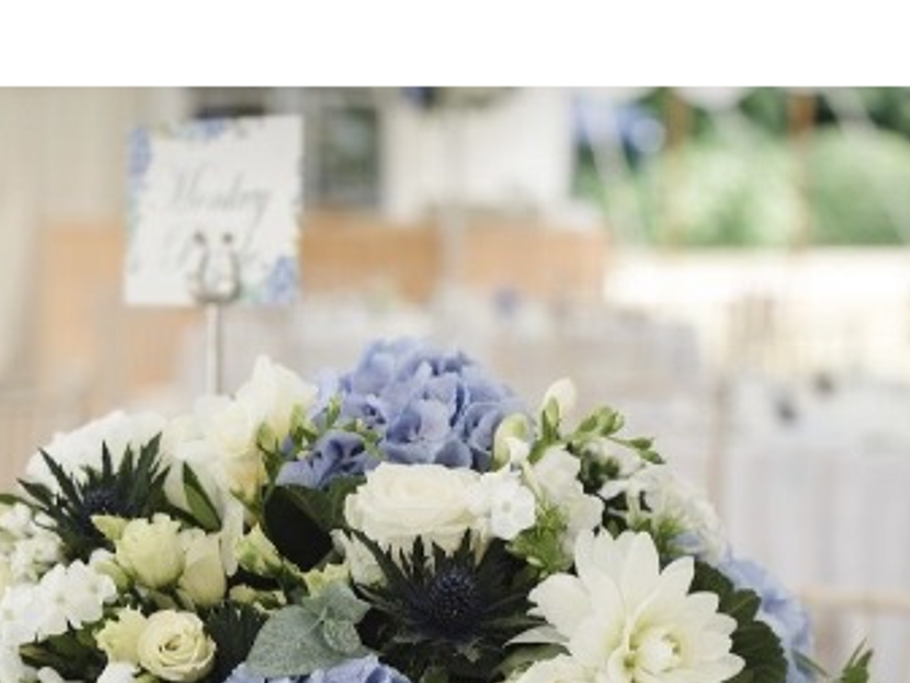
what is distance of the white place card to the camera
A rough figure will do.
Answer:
2.0 m
